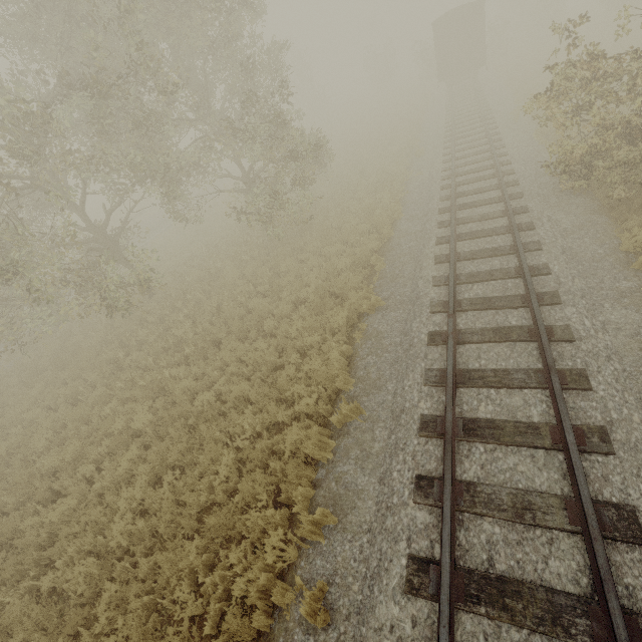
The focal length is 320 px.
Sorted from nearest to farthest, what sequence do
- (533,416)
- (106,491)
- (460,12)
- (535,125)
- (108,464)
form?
1. (533,416)
2. (106,491)
3. (108,464)
4. (535,125)
5. (460,12)

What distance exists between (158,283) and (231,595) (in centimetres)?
1048

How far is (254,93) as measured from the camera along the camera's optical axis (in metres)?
11.0

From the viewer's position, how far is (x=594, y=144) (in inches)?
347

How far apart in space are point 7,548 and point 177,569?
5.23m

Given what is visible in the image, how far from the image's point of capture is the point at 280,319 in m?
10.5

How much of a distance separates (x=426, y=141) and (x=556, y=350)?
17.1 meters

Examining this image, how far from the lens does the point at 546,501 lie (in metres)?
4.06

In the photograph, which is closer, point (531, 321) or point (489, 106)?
point (531, 321)

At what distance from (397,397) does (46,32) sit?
16.4 m

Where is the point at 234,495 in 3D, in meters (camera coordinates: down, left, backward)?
(3.49, 1.74, -6.45)

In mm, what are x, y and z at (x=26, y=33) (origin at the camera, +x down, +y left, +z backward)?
(-9254, 9480, -10336)

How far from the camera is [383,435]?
5719 millimetres

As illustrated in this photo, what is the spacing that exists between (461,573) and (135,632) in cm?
482

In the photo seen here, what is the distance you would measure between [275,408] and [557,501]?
16.8 feet

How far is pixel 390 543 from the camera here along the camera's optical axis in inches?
171

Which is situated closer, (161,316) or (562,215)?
(562,215)

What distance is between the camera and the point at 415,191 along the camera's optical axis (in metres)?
13.7

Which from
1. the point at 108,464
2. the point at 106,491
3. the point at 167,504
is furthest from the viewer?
the point at 108,464

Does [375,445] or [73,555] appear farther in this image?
[73,555]

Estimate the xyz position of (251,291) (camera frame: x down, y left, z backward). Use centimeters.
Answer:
(-111, 263, -1209)

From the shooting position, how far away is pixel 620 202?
8.61m

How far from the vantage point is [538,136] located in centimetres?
1374
